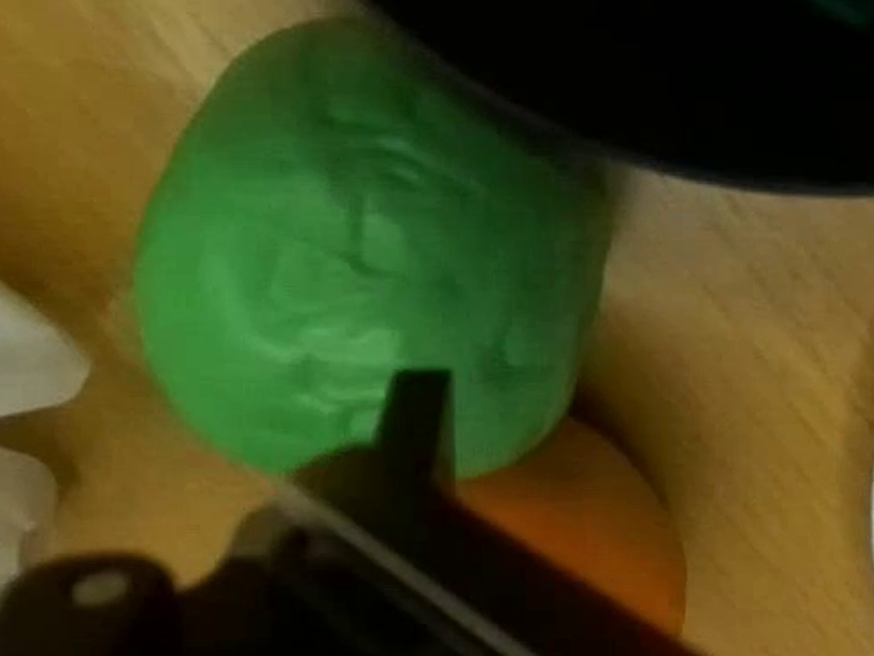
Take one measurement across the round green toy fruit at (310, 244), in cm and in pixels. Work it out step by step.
Actual span ≈ 7.3 cm
Endpoints: (176, 150), (559, 418)
Span in pixels = √((559 − 176)² + (418 − 150)²) = 467 px
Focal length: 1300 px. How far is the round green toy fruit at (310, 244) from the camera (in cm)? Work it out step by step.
Depth = focal length × actual span / span in pixels = 1300 × 7.3 / 467 = 20.3 cm
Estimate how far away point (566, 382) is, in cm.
20.9
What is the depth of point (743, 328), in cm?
25.8
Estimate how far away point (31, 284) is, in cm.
28.7
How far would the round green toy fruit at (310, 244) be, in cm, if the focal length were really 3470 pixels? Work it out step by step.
Depth = focal length × actual span / span in pixels = 3470 × 7.3 / 467 = 54.2 cm
